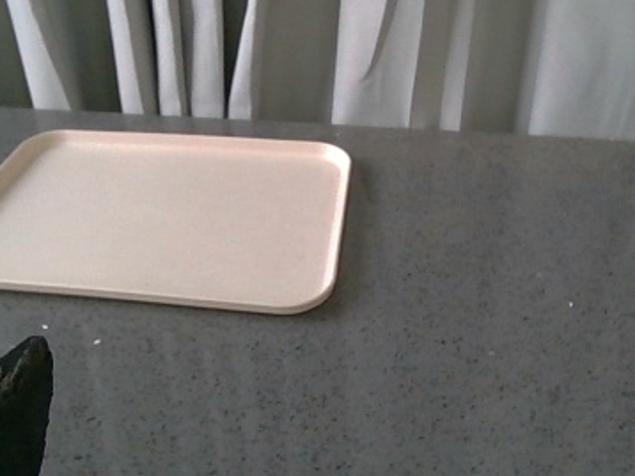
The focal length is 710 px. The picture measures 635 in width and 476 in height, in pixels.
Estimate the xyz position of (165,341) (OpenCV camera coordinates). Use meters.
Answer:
(-0.098, 0.067, 0.455)

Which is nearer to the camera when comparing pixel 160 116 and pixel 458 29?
pixel 458 29

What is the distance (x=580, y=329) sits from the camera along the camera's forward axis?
0.468 m

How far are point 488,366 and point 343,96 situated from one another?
1.118 ft

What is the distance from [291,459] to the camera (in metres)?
0.383

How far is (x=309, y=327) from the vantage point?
467mm

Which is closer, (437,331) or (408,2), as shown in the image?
(437,331)

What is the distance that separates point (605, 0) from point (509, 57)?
10.1 centimetres

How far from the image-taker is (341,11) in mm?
634

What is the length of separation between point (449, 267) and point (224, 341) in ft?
0.575

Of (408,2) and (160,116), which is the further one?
(160,116)

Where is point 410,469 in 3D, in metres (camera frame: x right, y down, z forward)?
(0.048, 0.121, 0.378)

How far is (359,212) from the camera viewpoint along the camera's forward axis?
58.0 cm

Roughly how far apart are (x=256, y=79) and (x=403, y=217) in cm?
22.2

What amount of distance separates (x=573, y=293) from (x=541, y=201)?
4.83 inches

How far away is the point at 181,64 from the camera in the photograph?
694 millimetres

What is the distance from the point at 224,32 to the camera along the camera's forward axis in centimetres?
67.4

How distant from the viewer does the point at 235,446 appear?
389 millimetres

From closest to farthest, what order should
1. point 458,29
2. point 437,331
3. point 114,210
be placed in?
point 437,331, point 114,210, point 458,29

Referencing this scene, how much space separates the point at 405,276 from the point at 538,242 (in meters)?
0.115

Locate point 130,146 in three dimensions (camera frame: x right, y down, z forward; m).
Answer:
(-0.179, -0.088, 0.666)

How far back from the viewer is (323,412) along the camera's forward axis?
409 millimetres

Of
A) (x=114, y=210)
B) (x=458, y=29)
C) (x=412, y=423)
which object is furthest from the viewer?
(x=458, y=29)
